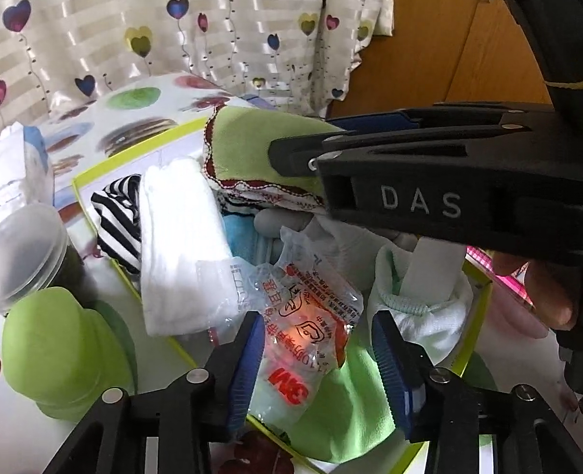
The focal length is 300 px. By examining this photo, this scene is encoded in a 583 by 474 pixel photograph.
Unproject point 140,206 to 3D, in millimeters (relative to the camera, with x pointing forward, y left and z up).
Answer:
(142, 80, 16)

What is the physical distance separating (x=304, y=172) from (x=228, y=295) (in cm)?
6.1

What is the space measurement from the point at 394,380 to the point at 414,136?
0.07 metres

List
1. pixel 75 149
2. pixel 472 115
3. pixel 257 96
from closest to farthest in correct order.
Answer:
pixel 472 115, pixel 75 149, pixel 257 96

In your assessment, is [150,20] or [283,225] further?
[150,20]

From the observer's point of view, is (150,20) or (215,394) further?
(150,20)

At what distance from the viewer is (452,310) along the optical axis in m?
0.12

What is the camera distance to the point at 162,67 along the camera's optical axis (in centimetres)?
51.4

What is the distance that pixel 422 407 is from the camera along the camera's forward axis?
2.51 inches

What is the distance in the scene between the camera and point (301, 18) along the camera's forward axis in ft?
2.16

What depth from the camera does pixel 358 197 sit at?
0.226 ft

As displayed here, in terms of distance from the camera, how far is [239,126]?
155 millimetres

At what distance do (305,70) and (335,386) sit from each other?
2.998 ft

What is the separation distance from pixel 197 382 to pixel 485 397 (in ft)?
0.27

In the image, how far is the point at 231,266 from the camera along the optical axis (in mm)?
127

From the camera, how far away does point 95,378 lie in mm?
90

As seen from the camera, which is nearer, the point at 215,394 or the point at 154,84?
the point at 215,394

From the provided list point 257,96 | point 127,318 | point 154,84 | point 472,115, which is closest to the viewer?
point 472,115

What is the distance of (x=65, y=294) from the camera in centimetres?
9.7

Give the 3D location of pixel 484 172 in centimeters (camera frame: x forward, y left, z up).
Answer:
(4.5, -3.5, 1.2)

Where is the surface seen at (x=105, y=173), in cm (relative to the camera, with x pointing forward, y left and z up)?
(20.2, 15.2, 5.1)

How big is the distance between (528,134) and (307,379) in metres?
0.12

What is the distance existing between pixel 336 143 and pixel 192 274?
7.9 centimetres
